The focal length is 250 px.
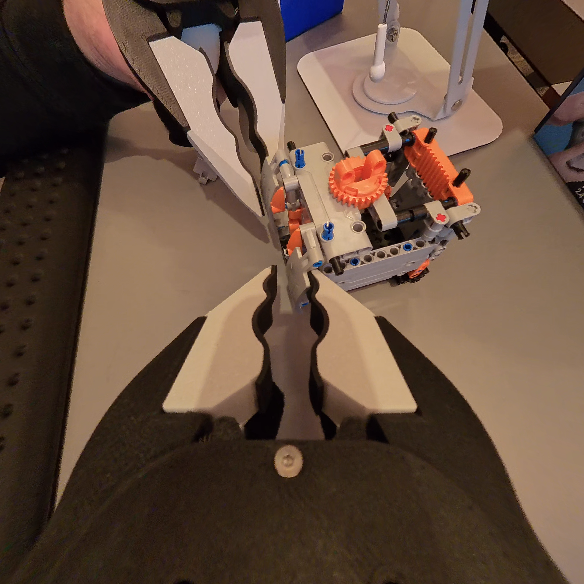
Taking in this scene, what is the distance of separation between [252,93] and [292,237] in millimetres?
96

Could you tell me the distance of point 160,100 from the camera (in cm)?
13.4

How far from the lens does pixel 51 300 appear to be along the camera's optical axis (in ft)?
0.69

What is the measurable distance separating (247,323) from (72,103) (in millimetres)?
289

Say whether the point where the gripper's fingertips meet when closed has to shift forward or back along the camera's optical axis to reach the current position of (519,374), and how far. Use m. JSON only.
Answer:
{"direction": "forward", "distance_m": 0.026}

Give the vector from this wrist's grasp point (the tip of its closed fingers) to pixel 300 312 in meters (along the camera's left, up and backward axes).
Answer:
(-0.006, -0.032, -0.055)

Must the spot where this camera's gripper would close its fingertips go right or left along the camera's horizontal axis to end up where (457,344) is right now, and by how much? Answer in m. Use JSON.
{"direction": "right", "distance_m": 0.127}

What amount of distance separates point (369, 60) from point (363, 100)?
0.08m

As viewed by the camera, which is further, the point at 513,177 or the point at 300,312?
the point at 513,177

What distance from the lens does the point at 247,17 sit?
139 millimetres

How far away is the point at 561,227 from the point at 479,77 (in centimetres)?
21.0

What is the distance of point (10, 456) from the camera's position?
16.8 cm

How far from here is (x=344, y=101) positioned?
0.29 meters

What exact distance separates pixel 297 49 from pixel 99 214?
1.108 ft

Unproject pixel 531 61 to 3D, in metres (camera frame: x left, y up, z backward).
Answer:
(-0.285, 0.274, -0.291)

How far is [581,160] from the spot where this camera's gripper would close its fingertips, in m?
0.28

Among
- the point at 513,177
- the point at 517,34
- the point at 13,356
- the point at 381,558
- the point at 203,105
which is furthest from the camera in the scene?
the point at 517,34

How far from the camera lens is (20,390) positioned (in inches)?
7.22

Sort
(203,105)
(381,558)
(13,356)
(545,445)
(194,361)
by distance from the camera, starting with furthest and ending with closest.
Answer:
(13,356) → (545,445) → (203,105) → (194,361) → (381,558)

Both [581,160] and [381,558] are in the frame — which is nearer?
[381,558]

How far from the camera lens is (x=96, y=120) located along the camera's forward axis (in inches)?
9.74

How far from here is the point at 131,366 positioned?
204mm

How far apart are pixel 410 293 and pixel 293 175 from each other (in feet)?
0.46

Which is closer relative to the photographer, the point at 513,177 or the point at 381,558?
the point at 381,558

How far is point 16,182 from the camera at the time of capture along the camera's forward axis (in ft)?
0.85

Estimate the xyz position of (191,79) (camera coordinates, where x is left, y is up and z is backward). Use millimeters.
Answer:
(56, 118, -136)

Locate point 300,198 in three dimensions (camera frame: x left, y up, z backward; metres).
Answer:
(-0.005, 0.054, -0.141)
